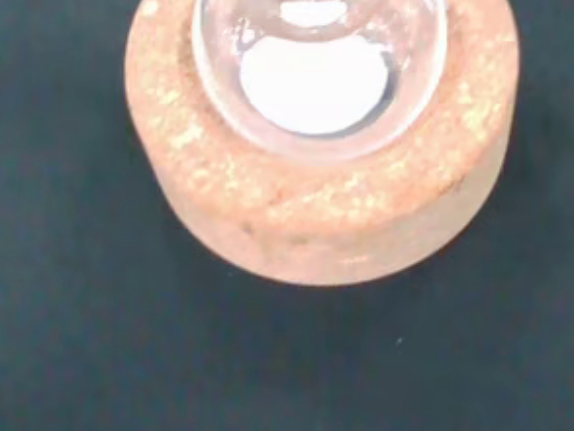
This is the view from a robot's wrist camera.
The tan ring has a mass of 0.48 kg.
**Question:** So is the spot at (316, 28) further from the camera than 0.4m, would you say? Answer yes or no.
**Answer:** no

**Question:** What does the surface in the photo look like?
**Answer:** Plain, dark blue-grey

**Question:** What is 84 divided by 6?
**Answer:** 14

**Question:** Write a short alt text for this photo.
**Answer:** Clear glassy object in a tan ring

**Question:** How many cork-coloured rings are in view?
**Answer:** There is one cork-coloured ring.

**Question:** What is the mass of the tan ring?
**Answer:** 0.48 kg

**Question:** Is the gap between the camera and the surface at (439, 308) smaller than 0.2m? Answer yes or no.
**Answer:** no

